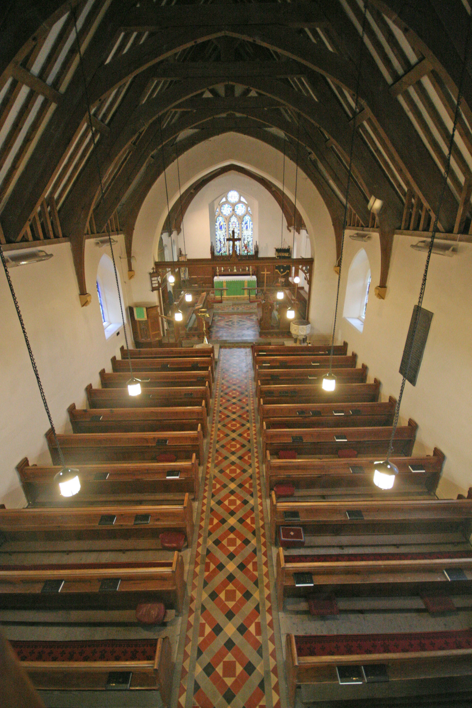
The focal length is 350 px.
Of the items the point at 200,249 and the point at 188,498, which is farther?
the point at 200,249

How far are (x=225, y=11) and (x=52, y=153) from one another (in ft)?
12.2

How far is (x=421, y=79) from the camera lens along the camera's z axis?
17.0ft

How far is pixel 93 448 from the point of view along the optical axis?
736 cm

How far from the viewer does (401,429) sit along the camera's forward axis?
7.47 metres

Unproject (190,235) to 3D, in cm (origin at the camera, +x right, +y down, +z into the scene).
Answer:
(-313, -812, 2389)

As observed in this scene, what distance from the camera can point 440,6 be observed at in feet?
12.5

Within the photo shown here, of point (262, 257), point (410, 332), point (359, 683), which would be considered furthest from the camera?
point (262, 257)

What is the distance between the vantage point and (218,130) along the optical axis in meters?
11.9

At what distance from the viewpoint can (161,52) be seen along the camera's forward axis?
5.86 meters

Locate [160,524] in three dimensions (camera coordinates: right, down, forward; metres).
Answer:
(-1.22, 2.74, 5.63)

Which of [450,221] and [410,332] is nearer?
[450,221]

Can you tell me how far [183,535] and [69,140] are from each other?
697cm

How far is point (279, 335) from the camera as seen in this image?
52.8 ft

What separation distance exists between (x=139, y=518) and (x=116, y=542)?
2.51 ft

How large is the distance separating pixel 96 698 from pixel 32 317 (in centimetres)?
618

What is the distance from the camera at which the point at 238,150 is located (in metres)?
13.0

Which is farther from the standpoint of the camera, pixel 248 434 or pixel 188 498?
pixel 248 434

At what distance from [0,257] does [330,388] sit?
606 cm

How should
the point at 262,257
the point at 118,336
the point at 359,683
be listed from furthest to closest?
the point at 262,257 → the point at 118,336 → the point at 359,683

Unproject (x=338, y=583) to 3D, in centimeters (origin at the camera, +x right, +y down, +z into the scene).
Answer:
(140, 312, 477)

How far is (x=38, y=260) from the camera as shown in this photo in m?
6.67

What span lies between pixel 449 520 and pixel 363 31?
295 inches
